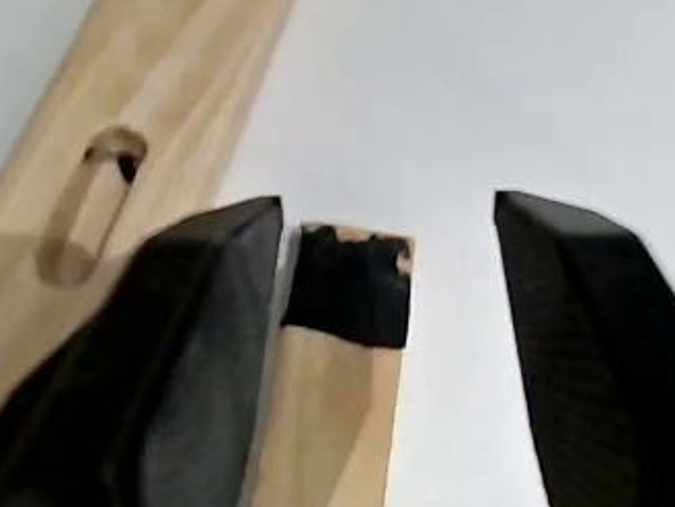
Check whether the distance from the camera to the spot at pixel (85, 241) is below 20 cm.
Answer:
Yes.
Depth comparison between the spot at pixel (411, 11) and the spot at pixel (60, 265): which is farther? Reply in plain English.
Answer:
Of the spot at pixel (411, 11) and the spot at pixel (60, 265), the one sitting further away is the spot at pixel (411, 11).
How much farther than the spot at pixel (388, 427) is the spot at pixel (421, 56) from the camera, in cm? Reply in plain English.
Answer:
The front-to-back separation from the spot at pixel (388, 427) back to the spot at pixel (421, 56) is 3.8 cm.
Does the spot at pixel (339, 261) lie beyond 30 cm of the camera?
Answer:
No.
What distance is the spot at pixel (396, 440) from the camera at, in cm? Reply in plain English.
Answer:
The distance between the lens and the spot at pixel (396, 440) is 13.2 cm.
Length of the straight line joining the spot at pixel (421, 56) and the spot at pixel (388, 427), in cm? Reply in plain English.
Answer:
The distance from the spot at pixel (421, 56) to the spot at pixel (388, 427) is 9.5 cm.
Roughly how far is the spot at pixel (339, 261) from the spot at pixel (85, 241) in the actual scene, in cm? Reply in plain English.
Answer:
The distance separating the spot at pixel (339, 261) and the spot at pixel (85, 241) is roughly 5.0 cm.
